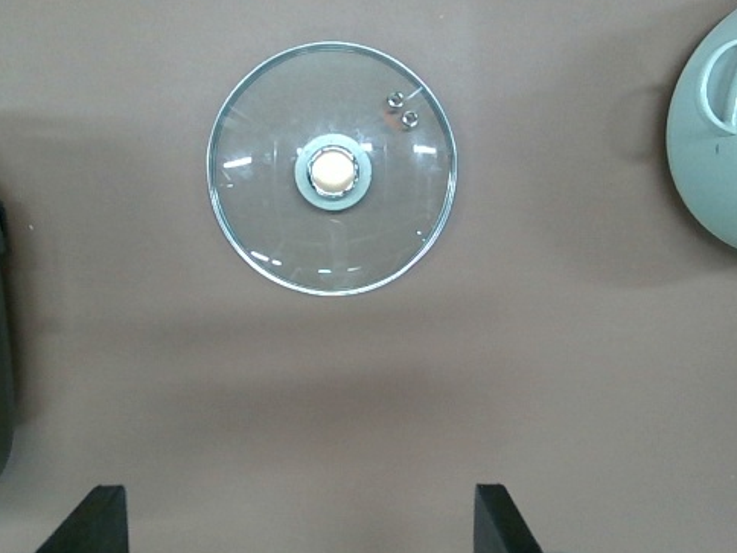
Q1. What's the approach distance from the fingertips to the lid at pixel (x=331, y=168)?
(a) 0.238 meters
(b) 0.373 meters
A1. b

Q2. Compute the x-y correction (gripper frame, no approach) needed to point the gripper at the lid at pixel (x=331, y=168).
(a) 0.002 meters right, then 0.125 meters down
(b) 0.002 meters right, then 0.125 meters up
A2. b

